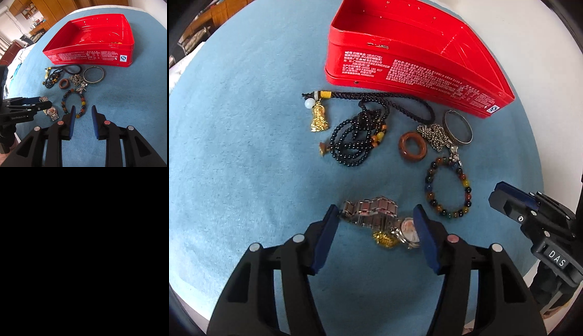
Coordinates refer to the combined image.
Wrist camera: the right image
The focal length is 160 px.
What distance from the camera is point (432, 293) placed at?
124 mm

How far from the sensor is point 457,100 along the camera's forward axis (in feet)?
0.580

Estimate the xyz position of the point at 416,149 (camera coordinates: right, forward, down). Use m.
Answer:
(0.039, 0.154, -0.020)

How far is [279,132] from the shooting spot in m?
0.120

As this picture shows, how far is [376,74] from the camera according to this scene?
0.142 meters

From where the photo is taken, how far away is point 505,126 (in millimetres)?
235

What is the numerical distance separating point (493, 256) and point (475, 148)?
0.169 metres

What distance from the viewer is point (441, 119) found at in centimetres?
17.6

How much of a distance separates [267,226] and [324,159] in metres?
0.076

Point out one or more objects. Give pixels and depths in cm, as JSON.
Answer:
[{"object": "metal wristwatch", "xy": [376, 219], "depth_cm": 12.4}, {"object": "gold figurine", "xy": [318, 120], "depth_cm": 13.2}, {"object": "small gold charm", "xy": [385, 239], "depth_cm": 12.3}]

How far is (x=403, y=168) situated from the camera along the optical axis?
5.75 inches

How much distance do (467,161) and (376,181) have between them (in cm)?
11.9

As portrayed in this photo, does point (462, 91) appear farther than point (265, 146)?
Yes

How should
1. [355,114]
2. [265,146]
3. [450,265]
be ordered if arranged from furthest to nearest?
[355,114]
[265,146]
[450,265]

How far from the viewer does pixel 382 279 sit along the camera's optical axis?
11.7 cm

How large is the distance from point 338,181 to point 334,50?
0.389 ft

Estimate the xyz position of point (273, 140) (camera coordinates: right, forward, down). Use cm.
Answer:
(-9.2, 11.8, -2.6)

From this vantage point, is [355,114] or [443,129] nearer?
[355,114]
